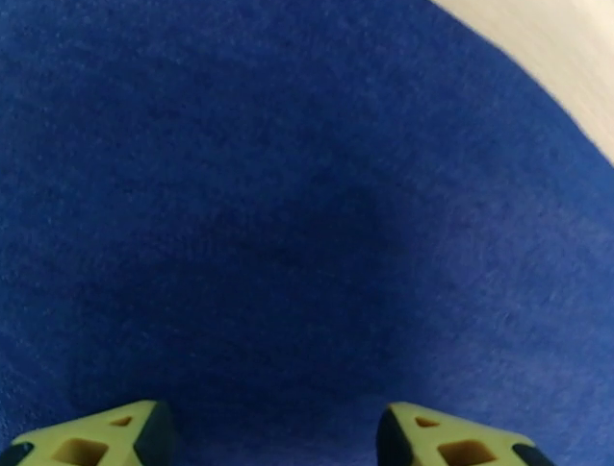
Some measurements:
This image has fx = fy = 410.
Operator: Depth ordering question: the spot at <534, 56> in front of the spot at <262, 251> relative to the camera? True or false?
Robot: False
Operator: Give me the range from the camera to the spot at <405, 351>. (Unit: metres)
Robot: 0.106m
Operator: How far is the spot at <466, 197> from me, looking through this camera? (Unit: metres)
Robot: 0.110m
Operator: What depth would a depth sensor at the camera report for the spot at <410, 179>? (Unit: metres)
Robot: 0.104m
